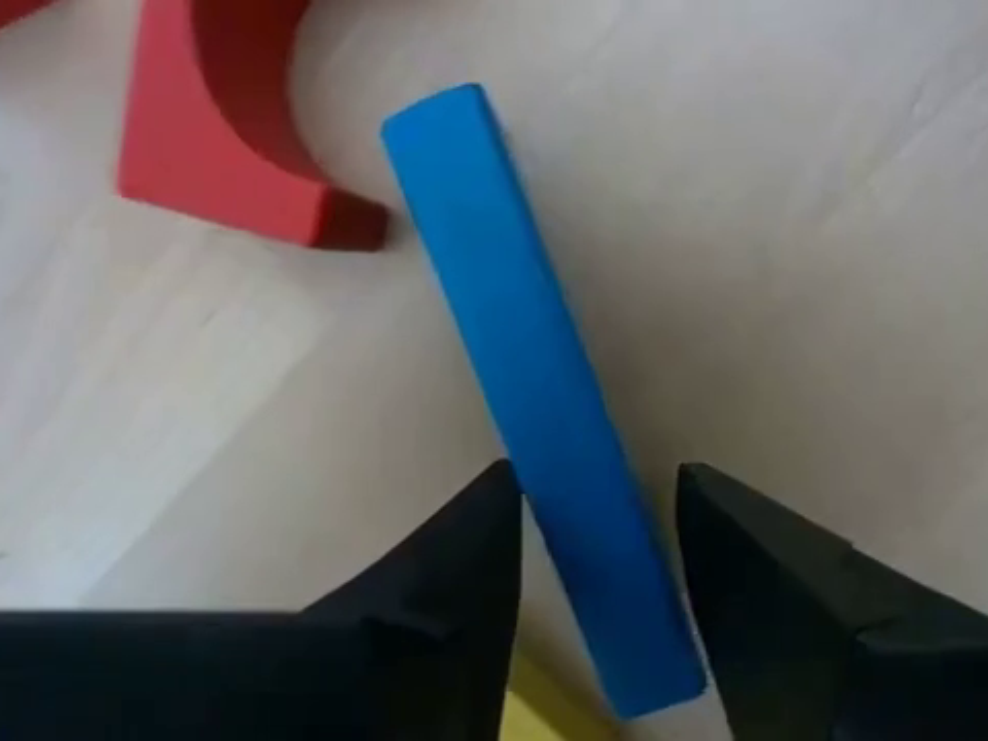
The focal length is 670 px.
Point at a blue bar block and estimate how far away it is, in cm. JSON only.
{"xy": [527, 353], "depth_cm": 9.0}
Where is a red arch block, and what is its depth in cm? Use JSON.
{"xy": [221, 124], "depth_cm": 8.8}
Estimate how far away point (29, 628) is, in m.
0.04
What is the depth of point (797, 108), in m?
0.11
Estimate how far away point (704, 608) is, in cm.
9.1
